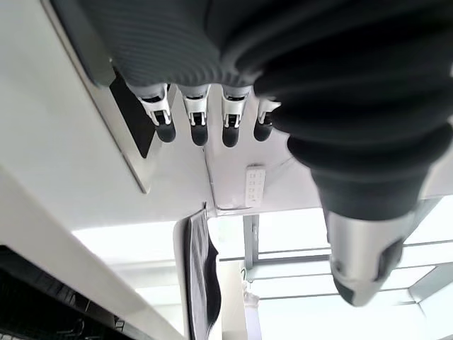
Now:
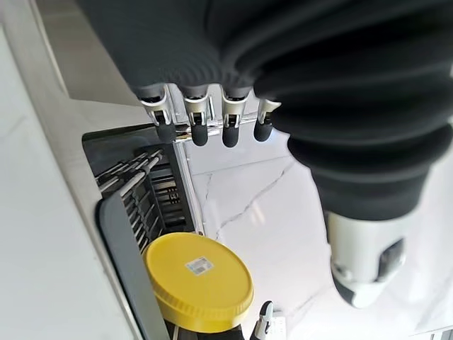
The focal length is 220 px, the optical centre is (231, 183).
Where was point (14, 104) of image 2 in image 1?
out of view
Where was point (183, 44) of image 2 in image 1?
on the gripper
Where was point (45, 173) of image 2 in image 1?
out of view
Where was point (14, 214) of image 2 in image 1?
out of view
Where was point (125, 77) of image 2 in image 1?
on the gripper
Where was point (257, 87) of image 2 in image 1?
on the gripper
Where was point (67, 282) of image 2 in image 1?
out of view
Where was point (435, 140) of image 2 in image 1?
on the gripper
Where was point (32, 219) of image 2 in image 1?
out of view
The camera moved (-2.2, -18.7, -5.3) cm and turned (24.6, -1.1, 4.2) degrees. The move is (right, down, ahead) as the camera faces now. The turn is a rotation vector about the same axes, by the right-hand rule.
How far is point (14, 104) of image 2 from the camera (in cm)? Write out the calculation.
Match in image 1: out of view, so can't triangulate
Depth by eye ≈ 7.9 cm
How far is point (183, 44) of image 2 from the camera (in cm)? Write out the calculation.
Match in image 1: it moves with the camera, so can't triangulate
Depth by eye ≈ 6.2 cm
